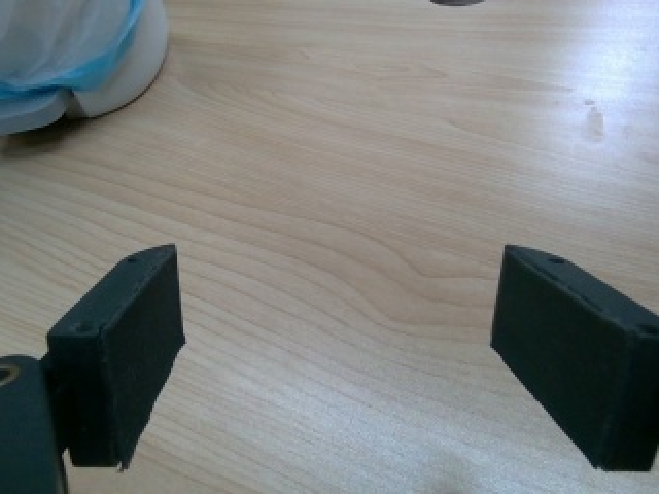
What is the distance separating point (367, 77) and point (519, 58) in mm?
98

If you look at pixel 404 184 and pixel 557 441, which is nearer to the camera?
pixel 557 441

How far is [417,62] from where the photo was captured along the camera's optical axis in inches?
11.97

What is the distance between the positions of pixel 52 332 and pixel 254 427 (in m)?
0.102

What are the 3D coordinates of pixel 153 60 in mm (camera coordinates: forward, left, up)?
(317, 129, 136)

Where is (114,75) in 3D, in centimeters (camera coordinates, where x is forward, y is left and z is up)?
(28.3, 14.1, 11.3)

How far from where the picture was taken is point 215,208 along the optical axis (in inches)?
8.83

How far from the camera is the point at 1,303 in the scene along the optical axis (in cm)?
19.4

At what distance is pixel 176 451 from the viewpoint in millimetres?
147

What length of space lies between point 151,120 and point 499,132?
21.3 centimetres

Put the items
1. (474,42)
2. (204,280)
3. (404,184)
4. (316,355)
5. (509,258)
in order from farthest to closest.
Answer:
(474,42), (404,184), (204,280), (316,355), (509,258)

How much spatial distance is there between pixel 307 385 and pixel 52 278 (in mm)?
134

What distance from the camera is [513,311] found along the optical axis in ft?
0.314

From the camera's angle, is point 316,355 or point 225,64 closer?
point 316,355

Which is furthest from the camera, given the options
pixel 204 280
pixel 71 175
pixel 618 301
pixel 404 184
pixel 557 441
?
pixel 71 175

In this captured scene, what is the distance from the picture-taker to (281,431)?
14.9 cm

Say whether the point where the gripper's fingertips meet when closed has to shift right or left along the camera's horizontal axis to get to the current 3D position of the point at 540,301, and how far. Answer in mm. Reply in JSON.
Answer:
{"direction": "right", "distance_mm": 39}

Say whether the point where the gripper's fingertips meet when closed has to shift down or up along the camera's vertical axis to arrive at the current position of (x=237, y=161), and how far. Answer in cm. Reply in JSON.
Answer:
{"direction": "up", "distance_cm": 5.5}

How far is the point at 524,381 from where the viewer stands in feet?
0.304

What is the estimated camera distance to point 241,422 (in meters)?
0.152

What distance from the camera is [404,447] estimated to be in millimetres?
144

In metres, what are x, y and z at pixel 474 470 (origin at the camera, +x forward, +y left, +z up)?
(0.138, -0.044, -0.068)

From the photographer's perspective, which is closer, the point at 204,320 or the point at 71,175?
the point at 204,320

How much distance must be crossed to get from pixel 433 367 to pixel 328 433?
44 millimetres

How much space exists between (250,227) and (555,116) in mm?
177

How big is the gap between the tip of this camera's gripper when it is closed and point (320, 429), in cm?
6.5

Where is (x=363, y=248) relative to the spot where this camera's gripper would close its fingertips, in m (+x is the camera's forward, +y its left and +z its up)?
(0.087, -0.014, 0.006)
